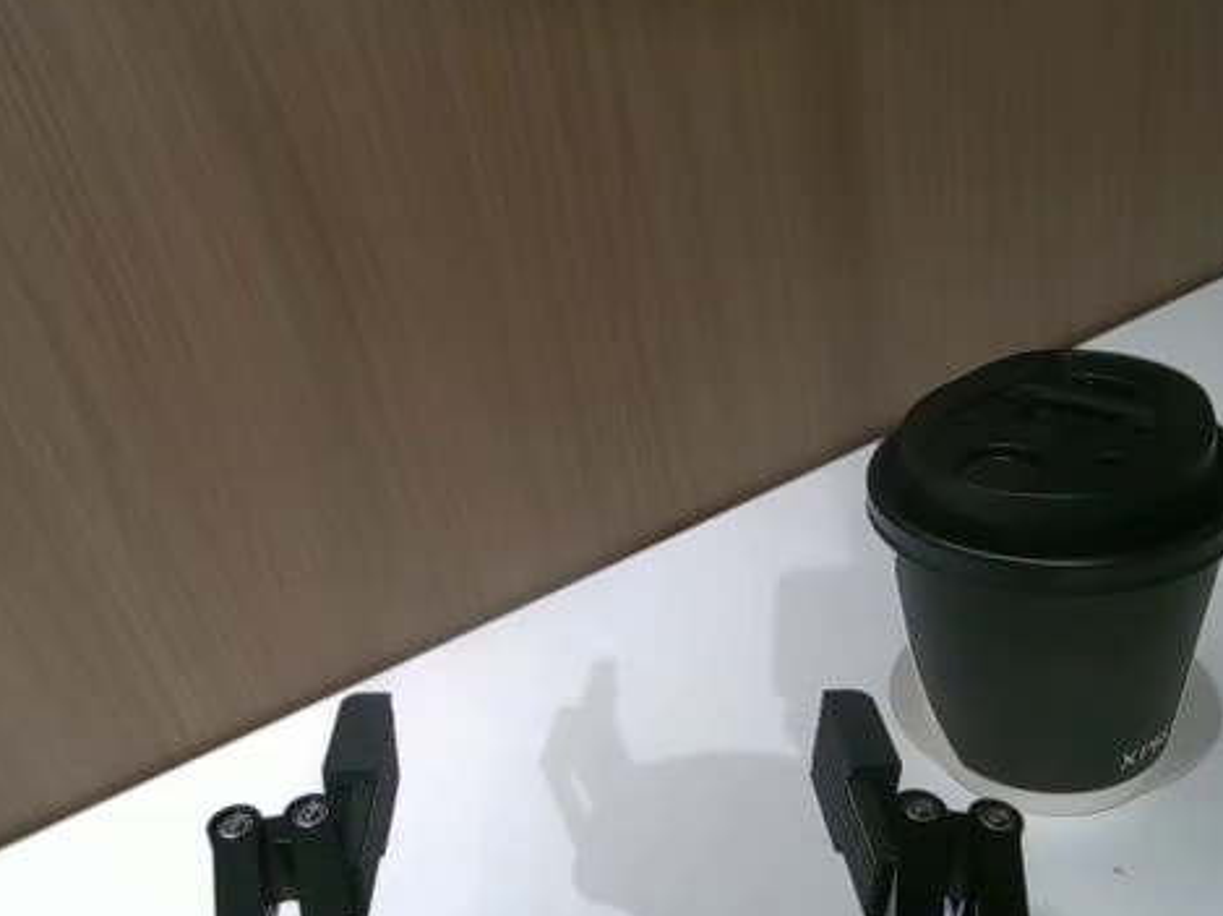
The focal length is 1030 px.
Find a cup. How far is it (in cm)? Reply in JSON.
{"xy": [1070, 588], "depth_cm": 22.9}
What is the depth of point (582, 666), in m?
0.385
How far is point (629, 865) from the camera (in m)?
0.300
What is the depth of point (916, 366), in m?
0.486
